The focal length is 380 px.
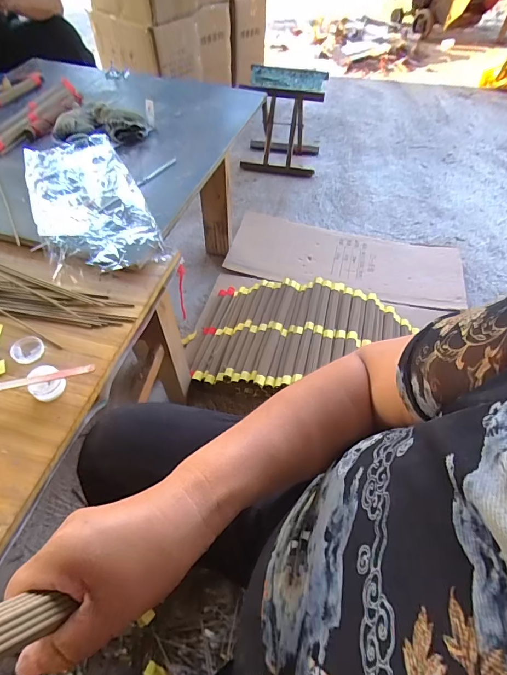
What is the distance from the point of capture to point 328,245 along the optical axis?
49.48 inches

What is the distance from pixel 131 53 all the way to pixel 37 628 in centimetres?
212.2

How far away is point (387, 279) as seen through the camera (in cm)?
114.3

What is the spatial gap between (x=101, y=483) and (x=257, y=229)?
1.00 metres

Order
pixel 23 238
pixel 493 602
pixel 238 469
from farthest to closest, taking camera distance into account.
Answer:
pixel 23 238 → pixel 238 469 → pixel 493 602

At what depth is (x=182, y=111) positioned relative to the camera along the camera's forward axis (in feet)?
2.95

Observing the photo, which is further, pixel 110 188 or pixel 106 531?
pixel 110 188

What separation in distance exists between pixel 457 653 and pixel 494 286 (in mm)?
1274

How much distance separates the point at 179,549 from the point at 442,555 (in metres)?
0.13

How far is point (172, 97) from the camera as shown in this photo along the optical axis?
90.8cm

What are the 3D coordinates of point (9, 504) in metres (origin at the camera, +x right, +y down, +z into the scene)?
(-0.240, 0.164, 0.376)

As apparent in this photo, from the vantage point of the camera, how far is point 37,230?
0.58 meters

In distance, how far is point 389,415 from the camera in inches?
11.42

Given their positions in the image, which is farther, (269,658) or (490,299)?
(490,299)

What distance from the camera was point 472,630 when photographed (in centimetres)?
14.0

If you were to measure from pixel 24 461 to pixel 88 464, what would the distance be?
0.06 metres

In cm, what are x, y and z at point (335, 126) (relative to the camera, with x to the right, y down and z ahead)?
(38.3, -98.8, 178.8)

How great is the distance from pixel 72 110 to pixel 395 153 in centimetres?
131.0

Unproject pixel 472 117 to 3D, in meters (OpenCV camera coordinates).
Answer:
(1.077, -1.085, 1.881)

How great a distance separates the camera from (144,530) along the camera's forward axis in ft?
0.67

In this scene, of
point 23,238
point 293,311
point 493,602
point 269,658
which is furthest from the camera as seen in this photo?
point 293,311

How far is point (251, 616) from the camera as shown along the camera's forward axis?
1.052 feet

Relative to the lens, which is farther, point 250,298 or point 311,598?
point 250,298
